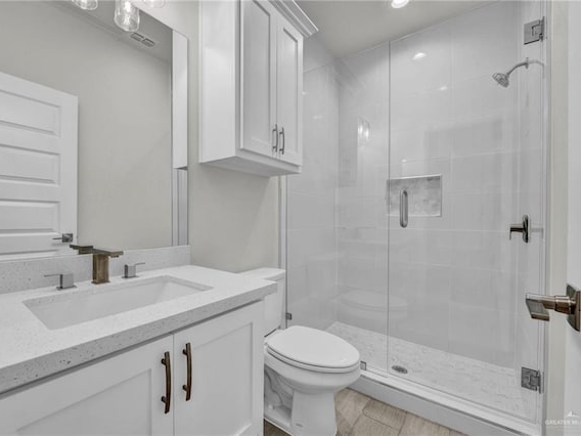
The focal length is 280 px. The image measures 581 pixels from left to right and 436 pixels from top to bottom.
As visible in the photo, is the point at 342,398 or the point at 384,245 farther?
the point at 384,245

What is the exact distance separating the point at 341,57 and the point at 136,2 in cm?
181

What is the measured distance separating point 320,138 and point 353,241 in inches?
36.8

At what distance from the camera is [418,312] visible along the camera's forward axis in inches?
88.7

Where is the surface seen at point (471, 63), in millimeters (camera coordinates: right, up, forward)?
(1315, 1128, 2098)

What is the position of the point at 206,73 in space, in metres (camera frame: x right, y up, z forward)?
(-0.44, 0.74, 1.39)

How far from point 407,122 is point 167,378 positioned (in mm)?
2376

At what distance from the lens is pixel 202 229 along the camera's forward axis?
145cm

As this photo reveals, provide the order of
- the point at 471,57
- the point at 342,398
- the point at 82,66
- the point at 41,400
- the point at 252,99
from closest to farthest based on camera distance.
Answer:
the point at 41,400
the point at 82,66
the point at 252,99
the point at 342,398
the point at 471,57

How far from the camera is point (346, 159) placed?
2483 mm

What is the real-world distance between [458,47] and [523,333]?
2.01m

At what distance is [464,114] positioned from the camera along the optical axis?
212 centimetres

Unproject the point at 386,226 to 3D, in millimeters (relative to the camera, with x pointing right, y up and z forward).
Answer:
(796, -73, 2369)

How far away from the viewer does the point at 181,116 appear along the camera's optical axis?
1376mm

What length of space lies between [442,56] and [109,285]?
8.64 feet

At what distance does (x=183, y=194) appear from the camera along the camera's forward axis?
136 cm

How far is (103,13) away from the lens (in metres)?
1.08

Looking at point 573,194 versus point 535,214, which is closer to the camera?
point 573,194

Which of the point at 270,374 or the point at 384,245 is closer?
the point at 270,374

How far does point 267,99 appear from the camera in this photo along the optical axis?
141 cm

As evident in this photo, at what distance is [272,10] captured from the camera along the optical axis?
56.1 inches

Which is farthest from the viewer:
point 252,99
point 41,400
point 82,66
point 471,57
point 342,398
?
point 471,57

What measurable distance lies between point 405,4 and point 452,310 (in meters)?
2.24
